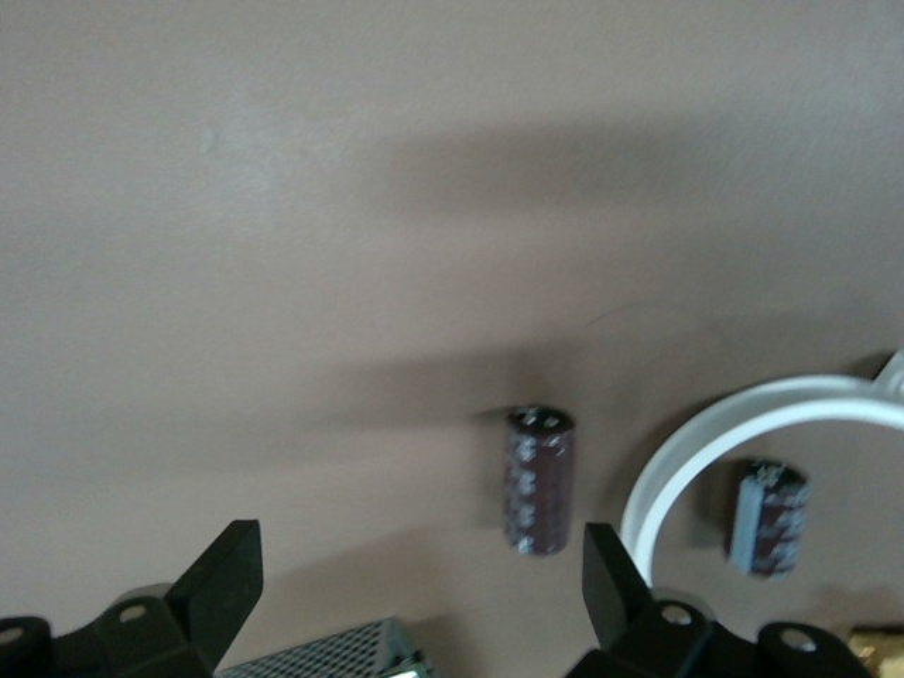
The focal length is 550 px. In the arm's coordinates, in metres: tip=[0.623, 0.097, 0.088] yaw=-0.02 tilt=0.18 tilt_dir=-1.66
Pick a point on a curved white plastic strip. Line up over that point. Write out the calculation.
Curved white plastic strip: at (757, 410)
Where the gripper would land: (436, 424)
Offset right in the image: about 0.140 m
Offset up in the image: about 0.013 m
Image right, in the arm's axes = (cos(yaw), sin(yaw)) = (cos(-0.02), sin(-0.02)) = (1.000, -0.020)
Image up, in the arm's axes = (-sin(yaw), cos(yaw)) = (0.020, 1.000)
Move = offset right * image right + offset up * image up = 0.140 * (1.000, -0.020) + 0.013 * (0.020, 1.000) = (0.140, 0.010) m
Target = tip + move = (0.623, 0.097) + (0.140, 0.010) = (0.763, 0.107) m
Length of the move = sqrt(0.140^2 + 0.010^2) = 0.140 m
Lined up before moving (within 0.02 m)? 0.140 >= 0.02, so no
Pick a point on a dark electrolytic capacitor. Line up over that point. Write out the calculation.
Dark electrolytic capacitor: at (541, 431)
Where the gripper would land: (436, 424)
Offset right in the image: about 0.046 m
Offset up in the image: about 0.007 m
Image right, in the arm's axes = (cos(yaw), sin(yaw)) = (cos(-0.02), sin(-0.02)) = (1.000, -0.020)
Image up, in the arm's axes = (-sin(yaw), cos(yaw)) = (0.020, 1.000)
Move = offset right * image right + offset up * image up = 0.046 * (1.000, -0.020) + 0.007 * (0.020, 1.000) = (0.046, 0.006) m
Target = tip + move = (0.623, 0.097) + (0.046, 0.006) = (0.669, 0.103) m
Length of the move = sqrt(0.046^2 + 0.006^2) = 0.046 m
Lined up before moving (within 0.02 m)? 0.046 >= 0.02, so no
